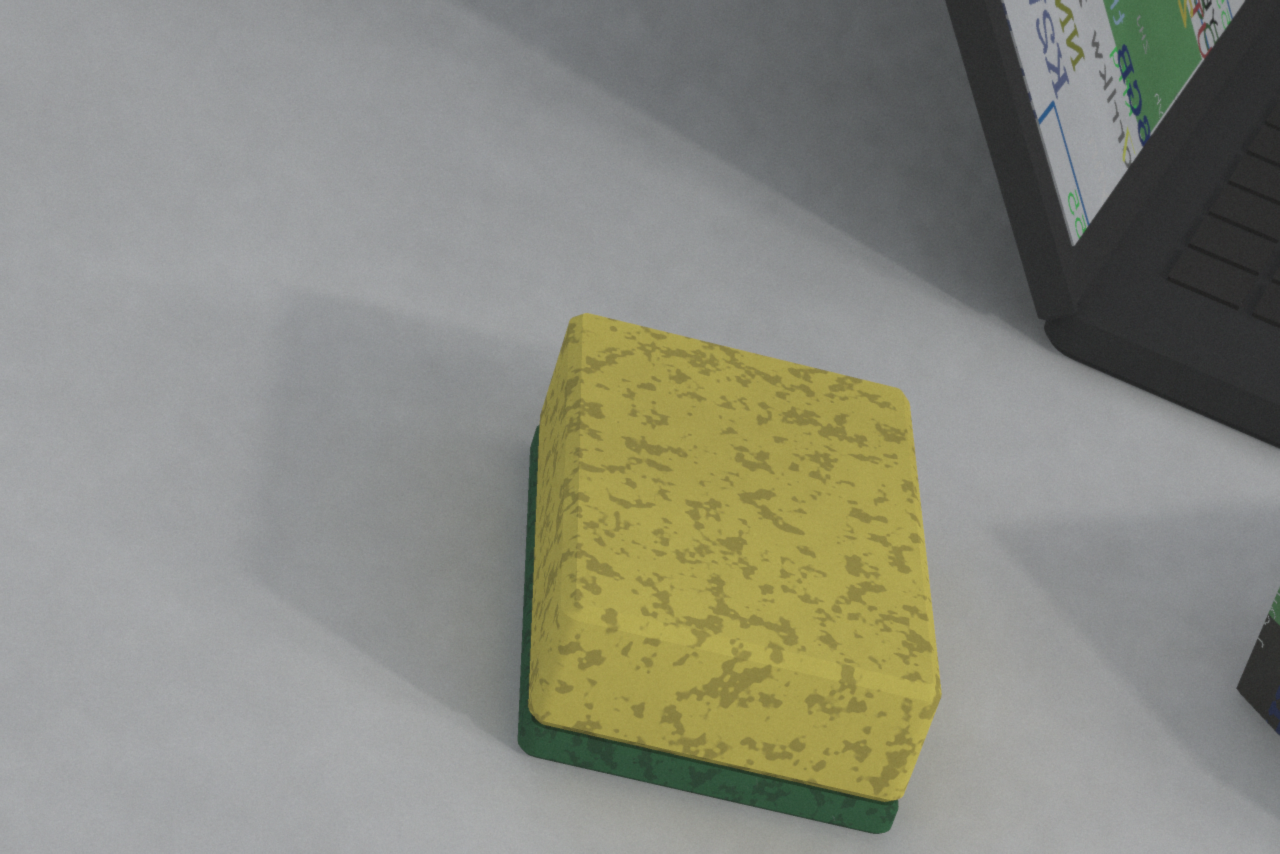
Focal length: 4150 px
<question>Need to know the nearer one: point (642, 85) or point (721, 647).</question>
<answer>point (721, 647)</answer>
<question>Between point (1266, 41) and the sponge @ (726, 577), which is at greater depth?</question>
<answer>point (1266, 41)</answer>
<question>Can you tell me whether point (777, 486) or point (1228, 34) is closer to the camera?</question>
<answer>point (777, 486)</answer>
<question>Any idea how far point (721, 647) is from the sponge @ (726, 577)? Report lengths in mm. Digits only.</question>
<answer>19</answer>
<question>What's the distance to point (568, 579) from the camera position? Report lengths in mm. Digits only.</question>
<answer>668</answer>
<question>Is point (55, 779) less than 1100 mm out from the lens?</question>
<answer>yes</answer>
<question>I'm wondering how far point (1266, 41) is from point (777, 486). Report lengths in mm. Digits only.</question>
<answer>316</answer>
